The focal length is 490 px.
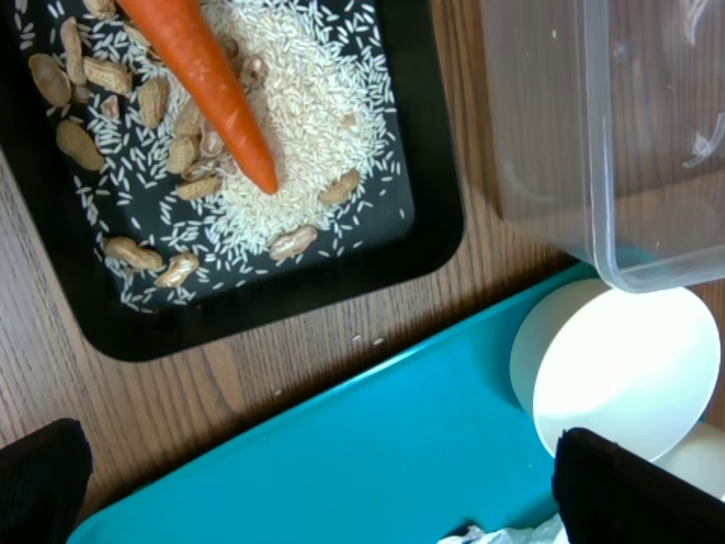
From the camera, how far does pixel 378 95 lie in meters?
0.254

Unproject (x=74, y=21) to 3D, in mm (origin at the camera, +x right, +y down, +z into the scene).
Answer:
(-127, -110, 205)

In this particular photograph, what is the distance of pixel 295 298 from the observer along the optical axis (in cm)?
25.3

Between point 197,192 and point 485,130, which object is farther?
point 485,130

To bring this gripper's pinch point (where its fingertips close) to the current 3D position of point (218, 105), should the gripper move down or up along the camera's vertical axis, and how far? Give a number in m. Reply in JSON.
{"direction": "up", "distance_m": 0.106}

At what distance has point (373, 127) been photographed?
0.256 metres

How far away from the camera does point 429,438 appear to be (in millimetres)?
319

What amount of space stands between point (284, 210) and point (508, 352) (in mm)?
168

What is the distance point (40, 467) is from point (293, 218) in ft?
0.624

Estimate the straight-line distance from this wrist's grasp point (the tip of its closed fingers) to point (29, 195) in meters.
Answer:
0.173

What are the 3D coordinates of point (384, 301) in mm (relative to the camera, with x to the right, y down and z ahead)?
(12, 17, 289)

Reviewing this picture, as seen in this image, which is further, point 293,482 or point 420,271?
point 293,482

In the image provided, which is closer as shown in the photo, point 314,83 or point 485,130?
point 314,83

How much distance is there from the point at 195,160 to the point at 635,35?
253 mm

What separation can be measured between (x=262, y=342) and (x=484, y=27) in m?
0.206

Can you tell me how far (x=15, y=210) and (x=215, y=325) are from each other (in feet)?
0.366

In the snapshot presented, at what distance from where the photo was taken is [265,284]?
261 millimetres

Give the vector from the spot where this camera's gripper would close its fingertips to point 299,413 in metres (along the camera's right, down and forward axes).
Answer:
(-0.028, 0.049, 0.191)

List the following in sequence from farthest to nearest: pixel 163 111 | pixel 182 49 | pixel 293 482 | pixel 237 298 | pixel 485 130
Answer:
pixel 293 482, pixel 485 130, pixel 237 298, pixel 163 111, pixel 182 49

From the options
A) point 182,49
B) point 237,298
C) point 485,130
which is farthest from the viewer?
point 485,130

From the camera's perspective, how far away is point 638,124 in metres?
0.302

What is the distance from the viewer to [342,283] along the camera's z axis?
259 millimetres

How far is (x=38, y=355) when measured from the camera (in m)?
0.244

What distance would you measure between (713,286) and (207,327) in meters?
0.334

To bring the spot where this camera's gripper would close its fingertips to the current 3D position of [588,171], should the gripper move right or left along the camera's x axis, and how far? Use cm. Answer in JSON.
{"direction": "right", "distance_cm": 9.4}

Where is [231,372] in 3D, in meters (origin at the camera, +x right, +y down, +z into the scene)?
(-0.075, 0.057, 0.275)

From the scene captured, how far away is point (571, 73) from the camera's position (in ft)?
0.632
